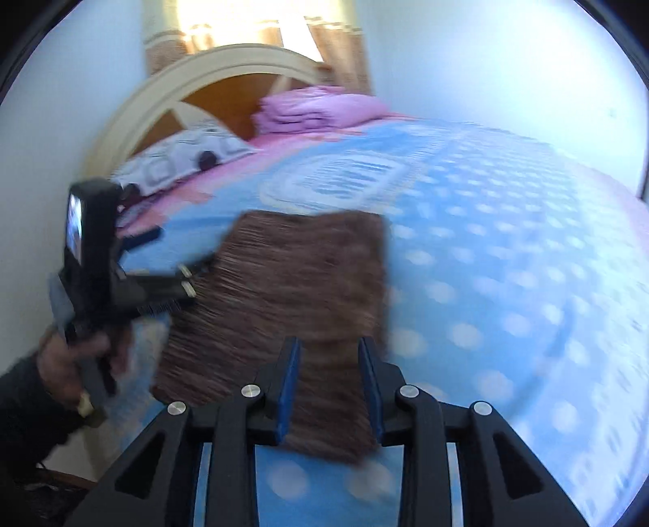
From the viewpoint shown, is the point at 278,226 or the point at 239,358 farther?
the point at 278,226

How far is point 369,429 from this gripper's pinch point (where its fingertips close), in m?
0.059

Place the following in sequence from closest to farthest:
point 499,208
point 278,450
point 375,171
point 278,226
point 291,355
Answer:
point 291,355 → point 278,450 → point 278,226 → point 499,208 → point 375,171

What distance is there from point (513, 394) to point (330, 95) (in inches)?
53.95

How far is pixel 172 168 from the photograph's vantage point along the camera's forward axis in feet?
1.945

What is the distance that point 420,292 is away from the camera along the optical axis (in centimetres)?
24.2

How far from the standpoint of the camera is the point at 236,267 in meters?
0.251

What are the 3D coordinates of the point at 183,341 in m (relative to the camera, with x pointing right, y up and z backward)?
(-0.130, -0.056, -0.194)

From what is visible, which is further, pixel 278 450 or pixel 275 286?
pixel 275 286

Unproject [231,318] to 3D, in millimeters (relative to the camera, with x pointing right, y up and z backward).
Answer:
(-87, -36, -213)

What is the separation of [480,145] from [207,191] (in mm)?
823

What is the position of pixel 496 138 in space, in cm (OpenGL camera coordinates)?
(67.5, 56.1, -70.3)

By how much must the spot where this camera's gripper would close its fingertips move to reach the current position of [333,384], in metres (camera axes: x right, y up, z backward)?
(0.003, -0.038, -0.035)

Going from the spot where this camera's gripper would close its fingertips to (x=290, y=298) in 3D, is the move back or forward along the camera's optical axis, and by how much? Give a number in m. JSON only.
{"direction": "forward", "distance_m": 0.095}

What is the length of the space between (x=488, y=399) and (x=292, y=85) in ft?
5.006

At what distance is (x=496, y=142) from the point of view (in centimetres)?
65.4

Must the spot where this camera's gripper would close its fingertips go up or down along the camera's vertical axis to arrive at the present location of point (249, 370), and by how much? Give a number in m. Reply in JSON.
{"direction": "down", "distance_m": 0.036}

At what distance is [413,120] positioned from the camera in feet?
3.307

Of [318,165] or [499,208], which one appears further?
[318,165]

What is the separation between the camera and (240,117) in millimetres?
974

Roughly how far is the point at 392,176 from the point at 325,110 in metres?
0.643

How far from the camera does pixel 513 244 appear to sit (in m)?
0.272

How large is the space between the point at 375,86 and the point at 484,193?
74.91 inches

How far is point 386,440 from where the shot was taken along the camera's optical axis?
6.4cm

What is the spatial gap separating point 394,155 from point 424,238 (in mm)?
343

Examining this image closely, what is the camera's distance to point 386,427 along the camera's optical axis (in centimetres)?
6.5

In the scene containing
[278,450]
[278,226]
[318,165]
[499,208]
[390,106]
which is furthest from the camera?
[390,106]
